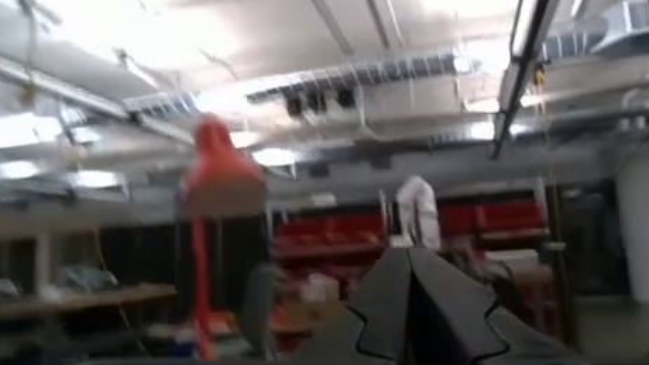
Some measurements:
Taking depth into account, point (19, 64) and point (92, 329) are 2.23 m apart.
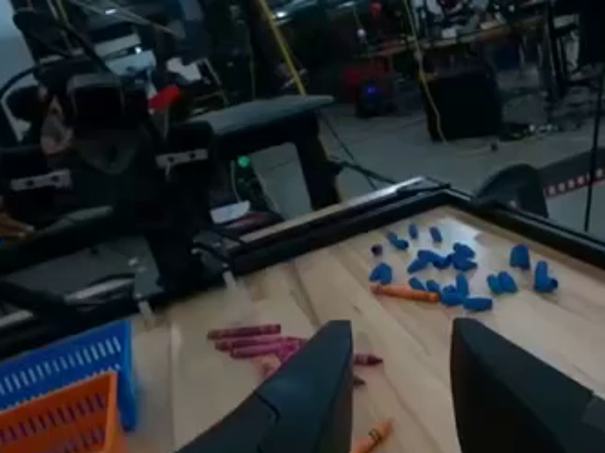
Taking depth into account, point (157, 246) and point (500, 0) are 4.42 m apart.
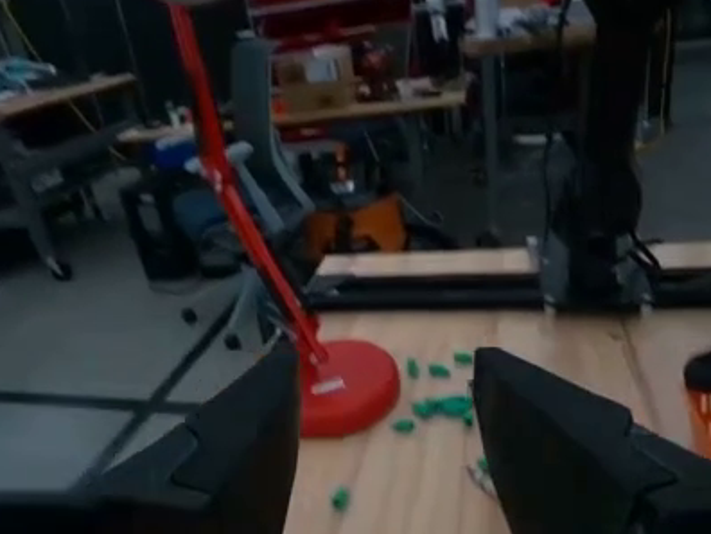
Taking depth into account, point (155, 54) and point (124, 2) are 0.50 m apart.
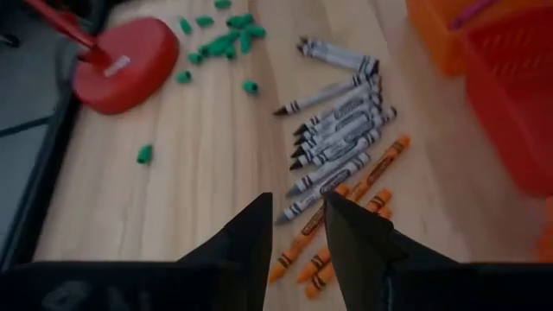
Taking depth into account, point (447, 193) and point (452, 85) are 0.10 m apart.
